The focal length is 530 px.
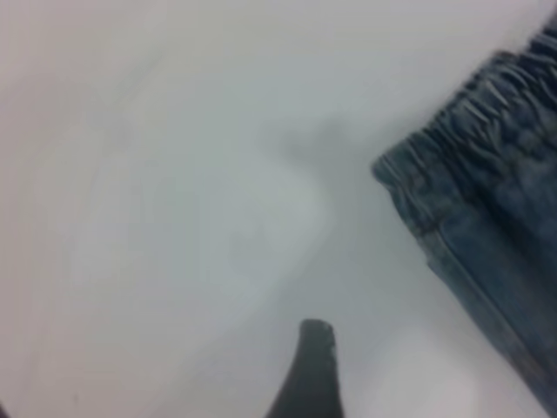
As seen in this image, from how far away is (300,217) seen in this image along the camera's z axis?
0.359 metres

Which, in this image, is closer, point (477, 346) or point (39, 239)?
point (477, 346)

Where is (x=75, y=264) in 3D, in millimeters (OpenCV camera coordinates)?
(-170, 43, 457)

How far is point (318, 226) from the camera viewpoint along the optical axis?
0.351m

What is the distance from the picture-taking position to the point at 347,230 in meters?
0.340

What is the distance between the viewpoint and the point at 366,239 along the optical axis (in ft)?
1.089

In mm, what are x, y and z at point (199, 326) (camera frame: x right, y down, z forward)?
(-53, 81, 378)

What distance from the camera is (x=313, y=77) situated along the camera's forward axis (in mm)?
380

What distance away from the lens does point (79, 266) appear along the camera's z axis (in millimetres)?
453

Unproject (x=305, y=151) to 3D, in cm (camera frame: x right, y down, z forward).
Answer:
(2.2, -4.3, 36.9)

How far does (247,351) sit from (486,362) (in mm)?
149

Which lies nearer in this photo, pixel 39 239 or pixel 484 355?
pixel 484 355

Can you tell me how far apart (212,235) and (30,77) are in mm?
303

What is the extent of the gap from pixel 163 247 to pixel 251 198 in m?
0.085

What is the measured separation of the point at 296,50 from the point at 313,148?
8.1 cm

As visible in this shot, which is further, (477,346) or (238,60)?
(238,60)

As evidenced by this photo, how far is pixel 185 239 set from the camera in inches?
15.85

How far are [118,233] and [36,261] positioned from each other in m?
0.097

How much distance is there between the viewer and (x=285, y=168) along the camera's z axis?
14.76 inches

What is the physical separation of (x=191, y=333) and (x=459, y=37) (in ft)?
0.874

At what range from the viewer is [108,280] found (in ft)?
1.419
